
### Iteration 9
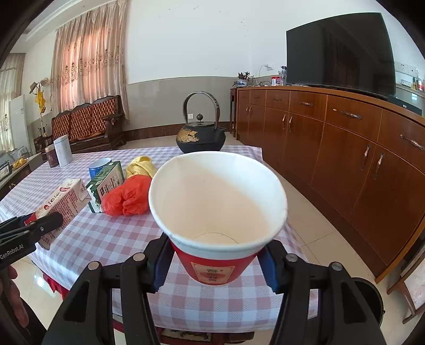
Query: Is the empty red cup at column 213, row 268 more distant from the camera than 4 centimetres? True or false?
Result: True
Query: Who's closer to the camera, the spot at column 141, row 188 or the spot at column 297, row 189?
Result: spot at column 141, row 188
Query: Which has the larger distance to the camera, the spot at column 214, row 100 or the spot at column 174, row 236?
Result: spot at column 214, row 100

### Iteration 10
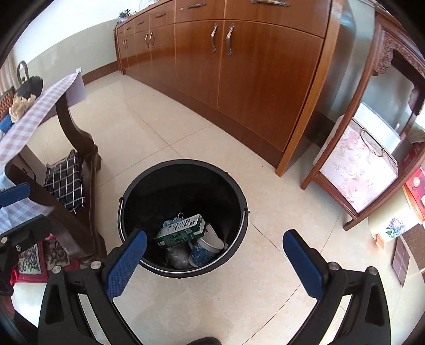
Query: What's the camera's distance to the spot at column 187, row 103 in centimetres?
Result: 91.9
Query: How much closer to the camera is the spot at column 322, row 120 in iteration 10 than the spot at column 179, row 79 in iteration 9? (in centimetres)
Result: 154.7
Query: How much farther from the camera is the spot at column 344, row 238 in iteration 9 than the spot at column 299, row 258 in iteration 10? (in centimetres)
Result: 60.0
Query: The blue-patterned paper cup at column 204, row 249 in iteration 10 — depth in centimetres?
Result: 37.4
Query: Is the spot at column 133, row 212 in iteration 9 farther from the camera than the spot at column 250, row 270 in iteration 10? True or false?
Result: False
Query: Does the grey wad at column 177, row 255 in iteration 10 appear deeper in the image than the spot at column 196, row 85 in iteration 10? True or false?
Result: False
